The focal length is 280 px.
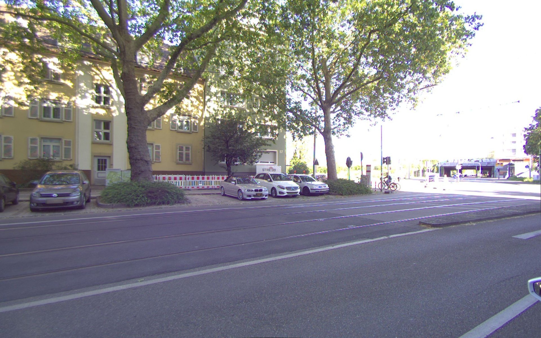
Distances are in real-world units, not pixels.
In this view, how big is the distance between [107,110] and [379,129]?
23264 mm

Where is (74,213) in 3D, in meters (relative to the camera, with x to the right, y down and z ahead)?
(-6.72, 1.39, 9.40)

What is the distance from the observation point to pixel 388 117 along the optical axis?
25.9m

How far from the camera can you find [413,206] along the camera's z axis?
11.5 m

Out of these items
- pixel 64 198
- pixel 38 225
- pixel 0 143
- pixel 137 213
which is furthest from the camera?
pixel 0 143

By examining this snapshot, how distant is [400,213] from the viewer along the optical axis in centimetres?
954

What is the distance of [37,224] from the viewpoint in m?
7.34

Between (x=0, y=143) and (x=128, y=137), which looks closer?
(x=128, y=137)

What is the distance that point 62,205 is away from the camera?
1093 centimetres

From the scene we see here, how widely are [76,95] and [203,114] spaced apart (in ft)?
34.3

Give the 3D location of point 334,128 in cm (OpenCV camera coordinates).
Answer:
(593, -390, 2654)

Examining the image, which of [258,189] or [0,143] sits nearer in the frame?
[258,189]

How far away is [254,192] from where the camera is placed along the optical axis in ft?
51.6

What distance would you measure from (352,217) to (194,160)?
21727 millimetres

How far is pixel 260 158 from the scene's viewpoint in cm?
3156

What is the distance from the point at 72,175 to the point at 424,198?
17681 millimetres

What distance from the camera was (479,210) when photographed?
961 centimetres

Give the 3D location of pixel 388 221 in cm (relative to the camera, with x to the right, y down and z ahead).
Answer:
(338, 141, 804)

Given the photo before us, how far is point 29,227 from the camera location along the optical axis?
6.94 meters

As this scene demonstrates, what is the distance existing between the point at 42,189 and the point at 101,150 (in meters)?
13.8

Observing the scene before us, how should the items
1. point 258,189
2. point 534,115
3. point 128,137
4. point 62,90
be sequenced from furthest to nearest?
point 534,115 → point 62,90 → point 258,189 → point 128,137

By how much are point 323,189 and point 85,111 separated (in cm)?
1990

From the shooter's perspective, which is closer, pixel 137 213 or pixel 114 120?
pixel 137 213
